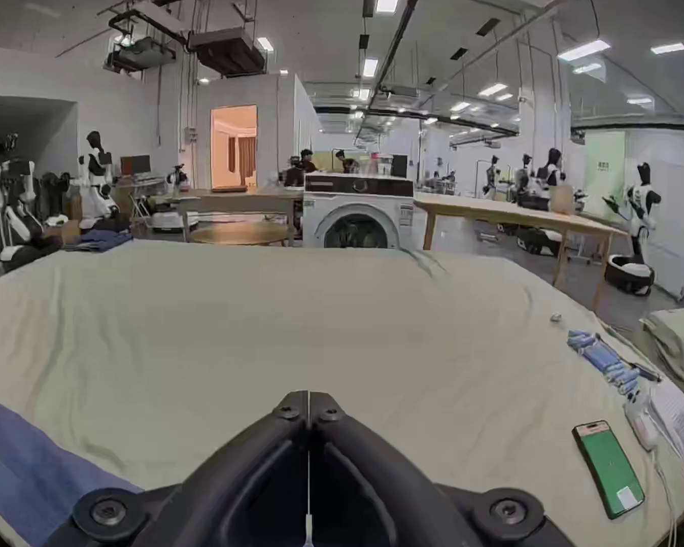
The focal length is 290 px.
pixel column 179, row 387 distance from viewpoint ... 34.9 centimetres.
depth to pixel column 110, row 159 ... 276.2 centimetres.
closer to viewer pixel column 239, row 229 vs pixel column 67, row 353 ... Pixel column 67, row 353.
